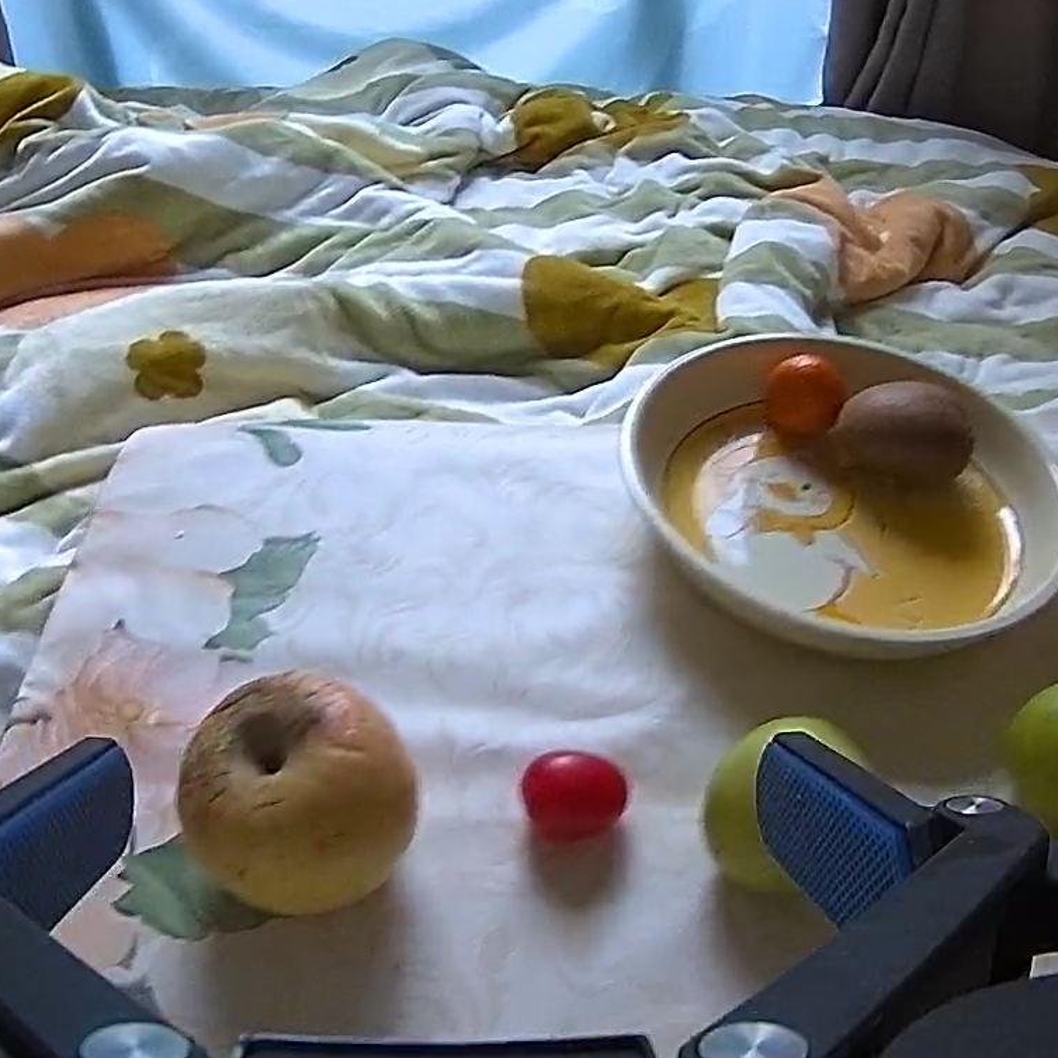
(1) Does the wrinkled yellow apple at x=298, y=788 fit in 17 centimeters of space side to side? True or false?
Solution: true
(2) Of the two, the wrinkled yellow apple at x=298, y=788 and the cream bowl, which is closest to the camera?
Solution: The closer one is the wrinkled yellow apple.
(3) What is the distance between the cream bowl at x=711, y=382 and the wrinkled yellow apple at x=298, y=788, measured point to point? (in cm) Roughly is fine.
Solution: Around 29 centimeters.
